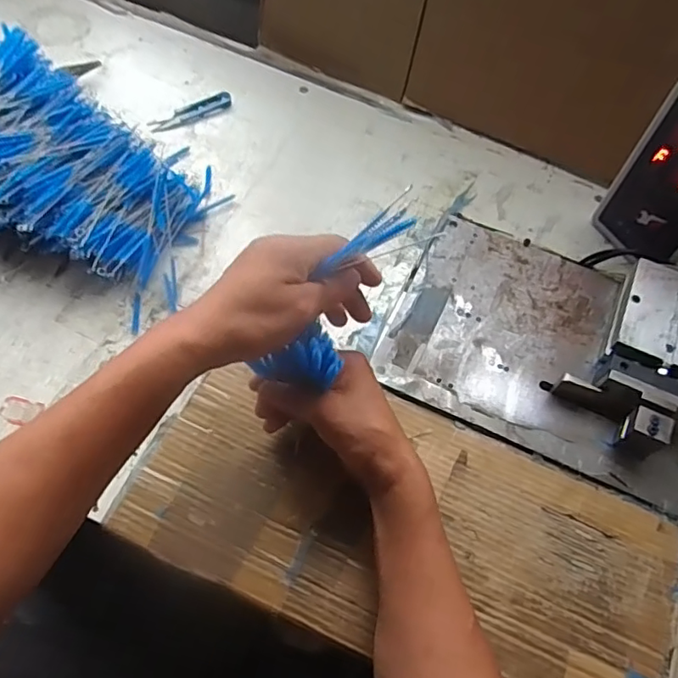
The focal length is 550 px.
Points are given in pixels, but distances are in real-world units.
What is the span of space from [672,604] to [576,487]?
116 mm

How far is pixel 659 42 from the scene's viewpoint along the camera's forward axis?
0.594m

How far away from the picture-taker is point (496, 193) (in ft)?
2.163

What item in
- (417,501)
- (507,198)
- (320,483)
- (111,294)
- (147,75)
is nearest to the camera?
(417,501)

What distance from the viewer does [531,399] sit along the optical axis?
512 millimetres

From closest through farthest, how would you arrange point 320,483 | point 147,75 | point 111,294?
point 320,483 → point 111,294 → point 147,75

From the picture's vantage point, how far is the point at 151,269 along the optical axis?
1.849 feet

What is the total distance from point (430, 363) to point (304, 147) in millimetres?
337

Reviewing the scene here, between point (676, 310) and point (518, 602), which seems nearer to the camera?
point (518, 602)

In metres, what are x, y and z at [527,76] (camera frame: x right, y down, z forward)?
(0.229, -0.315, 0.678)

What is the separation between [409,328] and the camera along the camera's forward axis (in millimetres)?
542

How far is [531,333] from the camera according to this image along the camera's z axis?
0.547 meters

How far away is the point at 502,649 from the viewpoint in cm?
41.0

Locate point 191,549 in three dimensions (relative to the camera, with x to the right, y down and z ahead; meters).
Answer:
(-0.120, 0.173, 0.440)

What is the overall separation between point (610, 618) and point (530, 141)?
554 mm

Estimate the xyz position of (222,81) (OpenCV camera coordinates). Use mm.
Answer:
(-149, -331, 739)

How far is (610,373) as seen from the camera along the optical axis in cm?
48.8

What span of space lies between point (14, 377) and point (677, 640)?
61.2cm

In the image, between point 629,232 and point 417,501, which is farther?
point 629,232

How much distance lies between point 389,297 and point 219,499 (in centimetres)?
26.3

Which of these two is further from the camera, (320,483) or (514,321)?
(514,321)

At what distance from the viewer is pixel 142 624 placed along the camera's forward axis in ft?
1.732

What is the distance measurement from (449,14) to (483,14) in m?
0.039
